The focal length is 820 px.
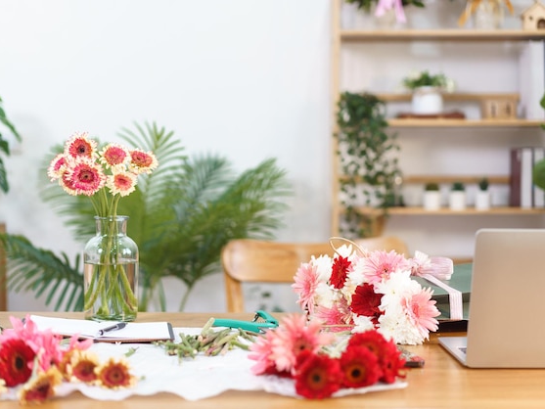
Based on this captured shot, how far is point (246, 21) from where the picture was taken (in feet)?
12.3

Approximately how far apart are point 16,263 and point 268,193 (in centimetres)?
113

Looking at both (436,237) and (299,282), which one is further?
(436,237)

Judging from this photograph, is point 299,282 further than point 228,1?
No

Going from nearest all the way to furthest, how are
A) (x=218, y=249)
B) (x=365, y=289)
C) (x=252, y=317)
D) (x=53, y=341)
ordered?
(x=53, y=341)
(x=365, y=289)
(x=252, y=317)
(x=218, y=249)

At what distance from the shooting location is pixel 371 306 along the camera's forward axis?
1.41 metres

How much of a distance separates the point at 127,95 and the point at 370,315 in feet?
8.49

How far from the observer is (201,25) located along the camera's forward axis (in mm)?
3760

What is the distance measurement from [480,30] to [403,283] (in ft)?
8.05

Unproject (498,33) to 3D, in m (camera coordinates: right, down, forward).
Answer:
(0.98, -0.74, 3.53)

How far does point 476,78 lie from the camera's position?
380cm

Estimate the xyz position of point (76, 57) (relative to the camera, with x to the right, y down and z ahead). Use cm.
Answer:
(-90, -68, 375)

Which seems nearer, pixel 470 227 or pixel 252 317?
pixel 252 317

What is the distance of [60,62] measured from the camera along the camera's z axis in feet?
12.3

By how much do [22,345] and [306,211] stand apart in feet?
9.14

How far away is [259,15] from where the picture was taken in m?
3.75

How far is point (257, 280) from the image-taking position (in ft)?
7.42

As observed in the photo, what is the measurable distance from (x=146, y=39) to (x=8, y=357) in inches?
112

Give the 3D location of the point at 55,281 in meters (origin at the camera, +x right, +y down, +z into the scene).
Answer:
(-0.99, 0.35, 3.74)

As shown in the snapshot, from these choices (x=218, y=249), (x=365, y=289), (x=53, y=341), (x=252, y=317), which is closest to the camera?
(x=53, y=341)

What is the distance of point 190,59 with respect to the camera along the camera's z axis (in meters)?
3.77

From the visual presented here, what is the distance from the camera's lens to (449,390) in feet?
3.63

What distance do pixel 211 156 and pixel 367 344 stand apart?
2.72 m
